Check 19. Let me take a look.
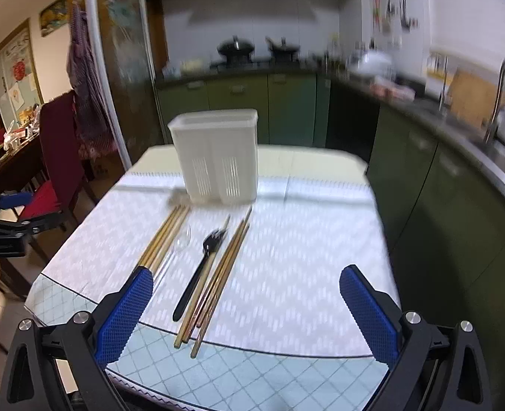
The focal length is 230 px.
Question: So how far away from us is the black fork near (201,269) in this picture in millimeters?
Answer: 315 mm.

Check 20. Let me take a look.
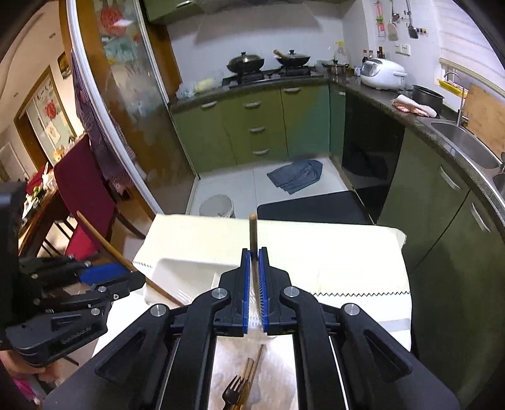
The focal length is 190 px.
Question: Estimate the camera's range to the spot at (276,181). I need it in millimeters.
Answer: 1622 mm.

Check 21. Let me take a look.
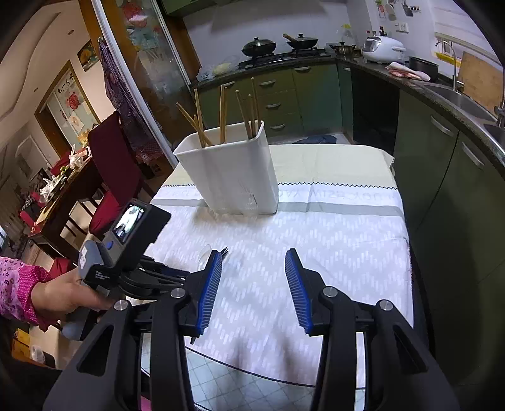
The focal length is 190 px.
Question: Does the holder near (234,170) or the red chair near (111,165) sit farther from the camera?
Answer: The red chair.

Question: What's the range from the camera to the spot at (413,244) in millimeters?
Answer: 732 mm.

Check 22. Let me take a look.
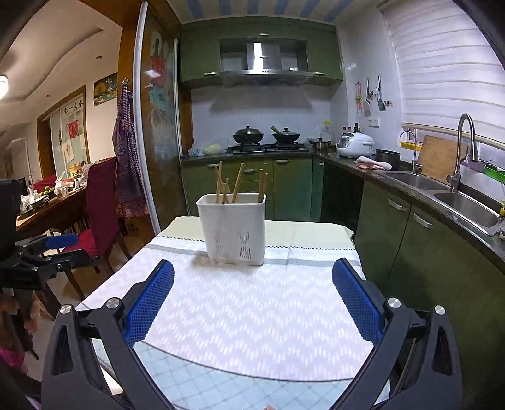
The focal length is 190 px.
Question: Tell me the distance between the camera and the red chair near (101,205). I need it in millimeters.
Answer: 989 mm.

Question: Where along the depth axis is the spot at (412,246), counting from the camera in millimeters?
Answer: 591 mm.

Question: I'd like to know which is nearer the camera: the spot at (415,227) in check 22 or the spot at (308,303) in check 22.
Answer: The spot at (308,303) in check 22.

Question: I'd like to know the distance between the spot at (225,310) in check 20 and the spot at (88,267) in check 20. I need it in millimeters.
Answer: 155 mm.

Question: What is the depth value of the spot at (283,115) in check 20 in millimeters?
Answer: 1401 mm.

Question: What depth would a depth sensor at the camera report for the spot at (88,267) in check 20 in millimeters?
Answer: 130 mm.

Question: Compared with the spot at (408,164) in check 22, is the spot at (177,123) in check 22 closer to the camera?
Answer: No.

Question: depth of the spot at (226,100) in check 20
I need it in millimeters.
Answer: 1301 mm.

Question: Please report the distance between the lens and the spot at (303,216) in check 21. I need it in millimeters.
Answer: 327 mm.

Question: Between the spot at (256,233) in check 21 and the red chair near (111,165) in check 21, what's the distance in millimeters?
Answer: 1108 mm.

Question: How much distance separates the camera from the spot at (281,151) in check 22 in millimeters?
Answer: 1802 mm.

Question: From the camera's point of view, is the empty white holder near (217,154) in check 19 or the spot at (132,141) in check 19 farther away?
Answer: The spot at (132,141) in check 19.

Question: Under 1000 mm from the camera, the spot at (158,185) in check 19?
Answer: Yes.

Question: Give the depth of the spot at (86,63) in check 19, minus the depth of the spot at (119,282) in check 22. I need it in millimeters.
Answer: 459 mm.

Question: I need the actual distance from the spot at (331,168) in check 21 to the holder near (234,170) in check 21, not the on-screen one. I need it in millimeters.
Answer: 225 mm.

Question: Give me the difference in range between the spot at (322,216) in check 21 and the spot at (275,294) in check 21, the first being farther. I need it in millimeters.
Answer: 61 mm.

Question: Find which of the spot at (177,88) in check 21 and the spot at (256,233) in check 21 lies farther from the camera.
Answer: The spot at (177,88) in check 21.

